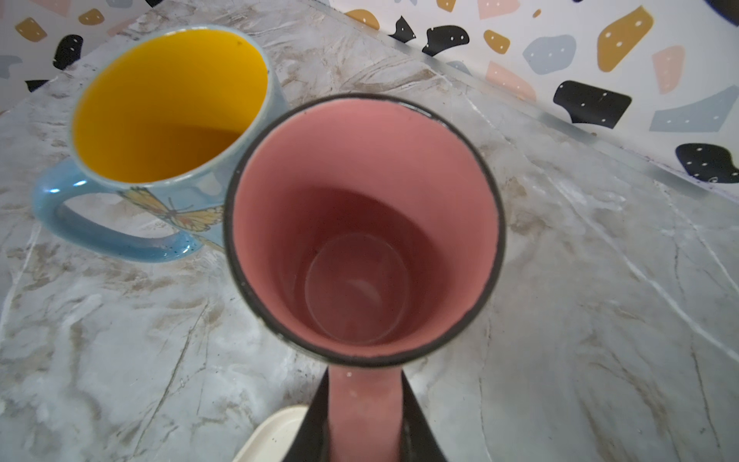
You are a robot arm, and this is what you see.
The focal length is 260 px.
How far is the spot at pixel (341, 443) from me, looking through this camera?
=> The camera is separated from the spot at pixel (341, 443) by 6.1 centimetres.
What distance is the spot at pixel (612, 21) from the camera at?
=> The distance from the camera to the spot at pixel (612, 21) comes out to 19.2 centimetres.
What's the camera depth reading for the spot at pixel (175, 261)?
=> The spot at pixel (175, 261) lies at roughly 20.7 centimetres from the camera.
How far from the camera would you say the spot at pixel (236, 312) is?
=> From the viewpoint of this photo, the spot at pixel (236, 312) is 19.1 centimetres away.
